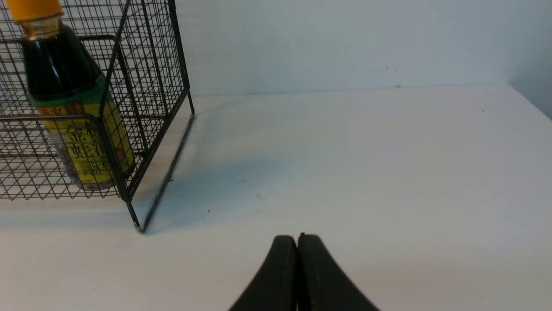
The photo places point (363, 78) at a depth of 587 millimeters.
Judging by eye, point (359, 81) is 589 millimeters from the camera.
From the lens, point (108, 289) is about 301 millimeters away.
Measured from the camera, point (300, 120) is 525 millimeters away.
